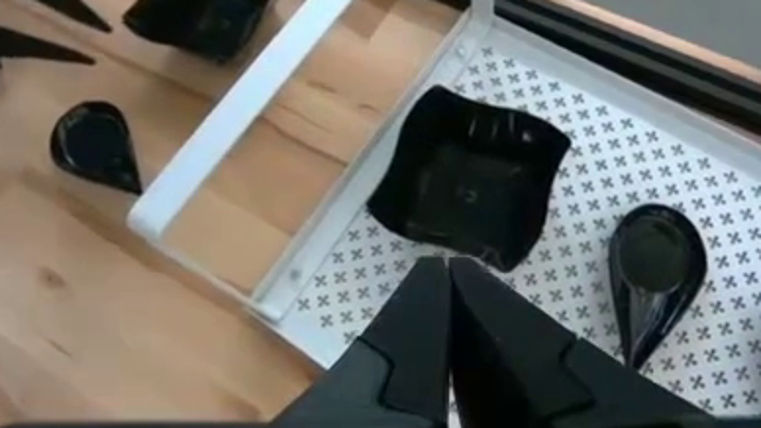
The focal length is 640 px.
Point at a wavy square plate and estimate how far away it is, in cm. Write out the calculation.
Location: (465, 185)
Opposite edges: (397, 151), (547, 203)
Apparent size = √((547 - 397)² + (203 - 151)²) = 159 px
Real size ≈ 8.6 cm
Distance = focal length · real size / apparent size = 640 · 8.6 / 159 = 34.6 cm
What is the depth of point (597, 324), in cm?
33.5
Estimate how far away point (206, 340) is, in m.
0.35
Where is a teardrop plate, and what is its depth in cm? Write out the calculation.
Location: (652, 260)
Opposite edges: (610, 286), (701, 286)
Apparent size = 701 - 610 = 91 px
Real size ≈ 4.5 cm
Distance = focal length · real size / apparent size = 640 · 4.5 / 91 = 31.6 cm
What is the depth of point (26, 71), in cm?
43.9
